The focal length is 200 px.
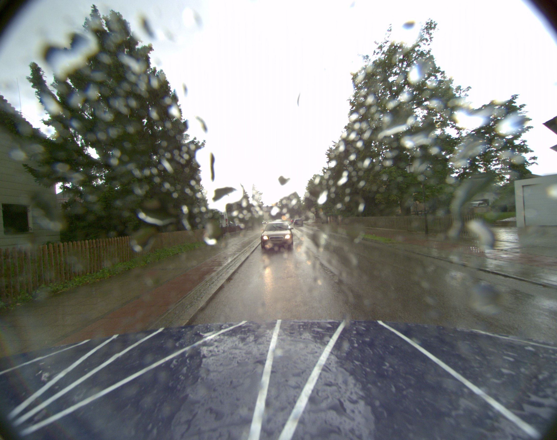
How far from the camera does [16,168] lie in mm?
7646

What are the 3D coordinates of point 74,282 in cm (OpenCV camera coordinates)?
(-497, 146, 474)

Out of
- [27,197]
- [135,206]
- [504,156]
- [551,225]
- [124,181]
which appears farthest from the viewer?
[504,156]

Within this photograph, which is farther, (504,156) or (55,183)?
(504,156)

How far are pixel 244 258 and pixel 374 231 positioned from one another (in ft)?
41.7

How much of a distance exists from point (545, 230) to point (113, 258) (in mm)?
18803

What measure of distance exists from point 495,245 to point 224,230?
1681 centimetres

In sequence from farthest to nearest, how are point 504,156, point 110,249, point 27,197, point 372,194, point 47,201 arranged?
1. point 372,194
2. point 504,156
3. point 47,201
4. point 27,197
5. point 110,249

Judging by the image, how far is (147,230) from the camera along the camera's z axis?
445 inches

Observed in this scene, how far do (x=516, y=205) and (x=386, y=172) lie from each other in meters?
6.83

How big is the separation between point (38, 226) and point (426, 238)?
62.0ft

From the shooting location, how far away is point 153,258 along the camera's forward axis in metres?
7.61

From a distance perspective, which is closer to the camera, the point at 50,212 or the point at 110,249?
the point at 110,249

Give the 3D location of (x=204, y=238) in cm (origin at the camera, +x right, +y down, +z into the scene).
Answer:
(-498, 105, 1290)

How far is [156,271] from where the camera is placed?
7656 mm

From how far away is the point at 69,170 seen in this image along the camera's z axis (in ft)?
21.4

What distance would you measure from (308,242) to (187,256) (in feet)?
23.7

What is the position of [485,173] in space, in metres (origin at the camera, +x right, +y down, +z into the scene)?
(16.69, -3.93, 15.88)

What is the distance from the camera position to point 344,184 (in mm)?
21171

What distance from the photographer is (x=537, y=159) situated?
11870 mm

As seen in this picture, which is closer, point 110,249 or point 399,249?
point 110,249

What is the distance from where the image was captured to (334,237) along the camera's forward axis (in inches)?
602

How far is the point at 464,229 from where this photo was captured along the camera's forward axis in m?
9.22
